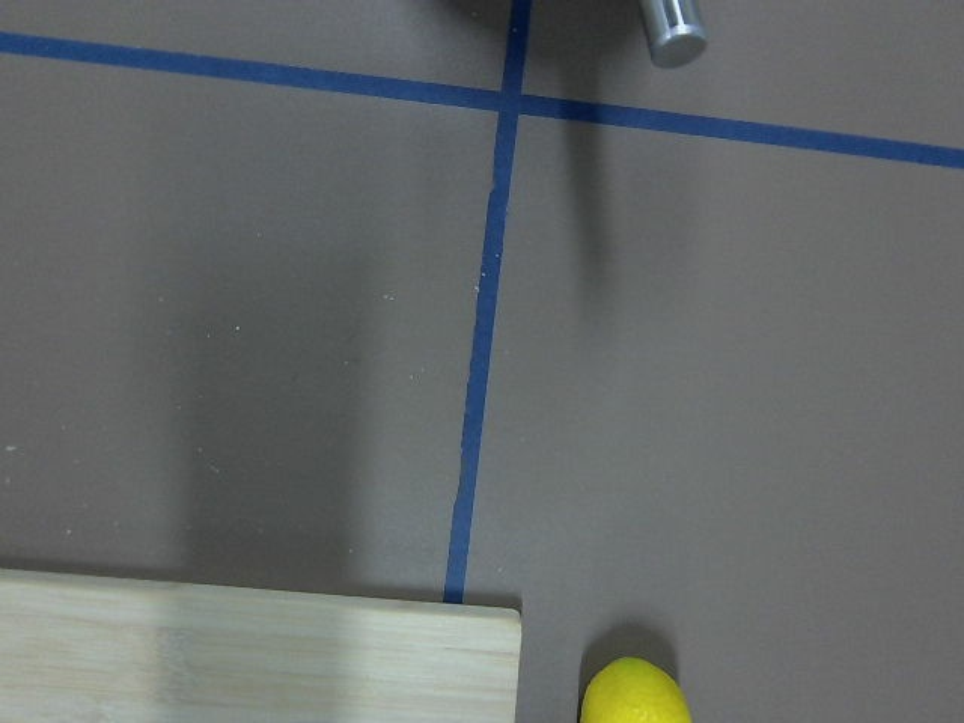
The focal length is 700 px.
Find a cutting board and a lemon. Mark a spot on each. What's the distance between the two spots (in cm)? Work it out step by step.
Cutting board: at (95, 648), depth ~ 34.0 cm
Lemon: at (630, 692), depth ~ 32.6 cm
Difference in the image plane ~ 25.9 cm
Depth difference = 34.0 - 32.6 = 1.4 cm
Total distance = sqrt(difference in the image plane**2 + depth difference**2) = sqrt(25.9**2 + 1.4**2) = 25.9 cm
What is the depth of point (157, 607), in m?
0.341
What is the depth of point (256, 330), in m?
0.352
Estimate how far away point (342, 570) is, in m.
0.356
